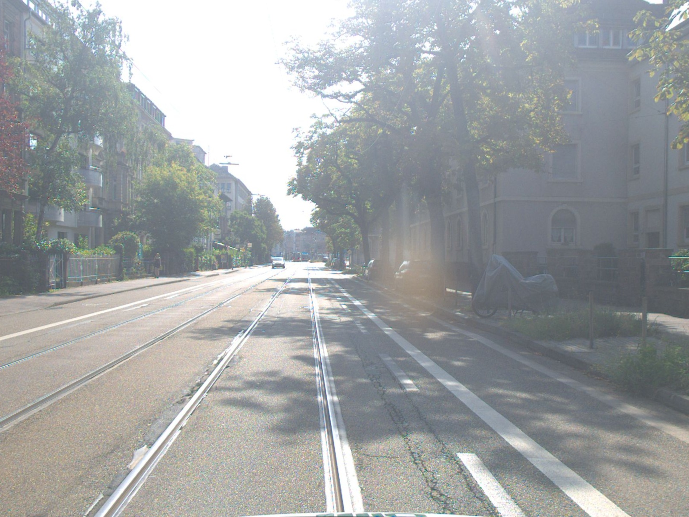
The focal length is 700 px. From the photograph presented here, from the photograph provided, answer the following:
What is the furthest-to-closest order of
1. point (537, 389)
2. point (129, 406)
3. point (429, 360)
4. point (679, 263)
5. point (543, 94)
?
point (543, 94), point (679, 263), point (429, 360), point (537, 389), point (129, 406)

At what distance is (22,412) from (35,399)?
0.75 meters

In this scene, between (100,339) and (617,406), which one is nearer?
(617,406)

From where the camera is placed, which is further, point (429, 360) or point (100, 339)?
point (100, 339)

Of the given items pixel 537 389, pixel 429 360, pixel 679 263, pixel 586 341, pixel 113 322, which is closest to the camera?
pixel 537 389

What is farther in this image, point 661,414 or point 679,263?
point 679,263

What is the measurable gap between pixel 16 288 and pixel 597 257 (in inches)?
855

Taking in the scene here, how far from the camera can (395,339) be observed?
13055mm

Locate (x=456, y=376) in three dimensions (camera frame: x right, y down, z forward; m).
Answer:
(1.47, 1.48, 9.17)

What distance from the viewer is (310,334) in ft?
45.6

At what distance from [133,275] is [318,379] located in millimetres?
37362

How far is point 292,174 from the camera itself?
56.1 m

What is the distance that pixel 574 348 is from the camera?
11.4 metres

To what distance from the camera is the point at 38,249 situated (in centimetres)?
3121

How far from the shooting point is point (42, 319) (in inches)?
671

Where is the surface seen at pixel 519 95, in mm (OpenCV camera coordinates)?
(5708, -5068, 22798)

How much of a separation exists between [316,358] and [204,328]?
4864 millimetres

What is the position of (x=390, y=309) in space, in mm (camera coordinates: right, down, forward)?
(1392, 1488, 21095)

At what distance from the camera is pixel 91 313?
18803 mm

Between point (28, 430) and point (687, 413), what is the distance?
21.6 feet

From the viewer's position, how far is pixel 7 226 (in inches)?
1379

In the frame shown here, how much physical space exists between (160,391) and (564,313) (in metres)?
8.41

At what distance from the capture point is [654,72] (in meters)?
8.12
